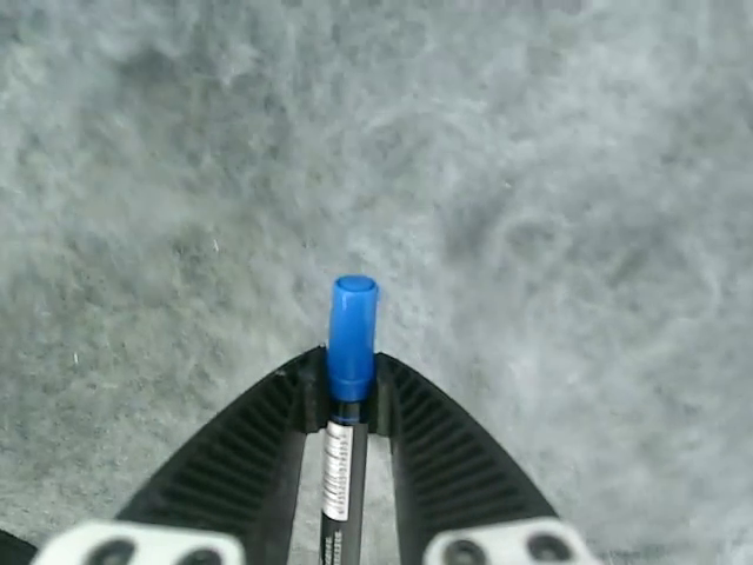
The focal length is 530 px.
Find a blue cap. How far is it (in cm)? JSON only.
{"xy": [351, 331], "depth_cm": 12.4}
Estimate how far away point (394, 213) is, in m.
0.158
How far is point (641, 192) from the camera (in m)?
0.152
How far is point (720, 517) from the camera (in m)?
0.216
